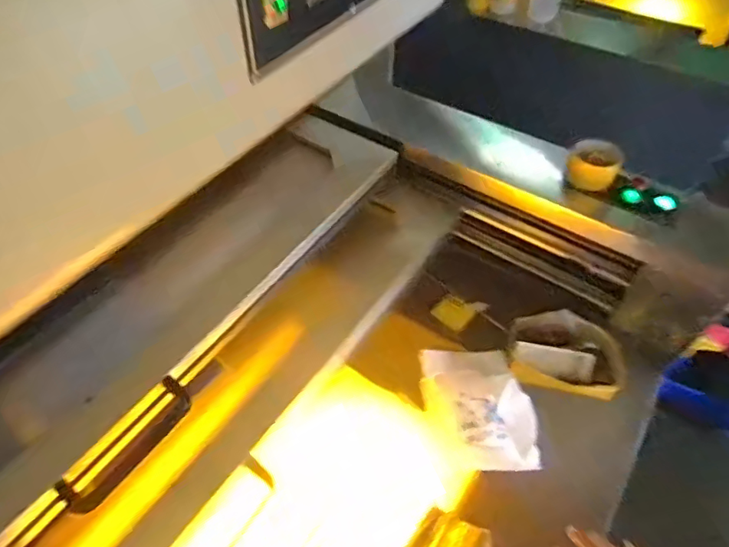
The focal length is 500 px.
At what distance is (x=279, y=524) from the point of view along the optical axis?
823 mm

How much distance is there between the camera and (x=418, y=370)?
37.57 inches

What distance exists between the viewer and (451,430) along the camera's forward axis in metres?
0.938

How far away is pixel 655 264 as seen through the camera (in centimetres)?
89.1

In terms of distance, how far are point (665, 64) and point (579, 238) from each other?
69.2cm

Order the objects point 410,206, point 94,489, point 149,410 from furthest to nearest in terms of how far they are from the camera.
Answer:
point 410,206 > point 149,410 > point 94,489

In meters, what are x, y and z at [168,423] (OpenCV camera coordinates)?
(-0.277, 0.209, 0.708)

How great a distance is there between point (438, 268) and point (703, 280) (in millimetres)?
453

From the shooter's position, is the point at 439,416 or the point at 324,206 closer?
the point at 439,416

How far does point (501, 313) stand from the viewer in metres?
1.073

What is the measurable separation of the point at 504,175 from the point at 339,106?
0.757 meters

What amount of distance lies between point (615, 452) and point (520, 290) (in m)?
0.361

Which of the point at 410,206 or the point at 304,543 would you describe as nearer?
the point at 304,543

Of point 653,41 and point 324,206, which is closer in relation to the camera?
point 324,206

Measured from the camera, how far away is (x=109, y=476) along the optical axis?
0.650 metres

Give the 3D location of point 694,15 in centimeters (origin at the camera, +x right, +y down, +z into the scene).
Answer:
(141.6, -111.8, 219.3)

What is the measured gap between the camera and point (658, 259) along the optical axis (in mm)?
888

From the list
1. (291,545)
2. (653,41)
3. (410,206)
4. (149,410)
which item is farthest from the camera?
(653,41)

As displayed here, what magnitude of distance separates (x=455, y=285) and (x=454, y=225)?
129 mm

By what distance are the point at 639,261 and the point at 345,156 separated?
1.901 ft

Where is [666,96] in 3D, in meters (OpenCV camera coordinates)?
(0.830, -0.494, 1.417)

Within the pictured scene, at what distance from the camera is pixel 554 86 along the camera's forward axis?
4.765 feet

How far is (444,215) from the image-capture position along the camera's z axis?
105.3cm
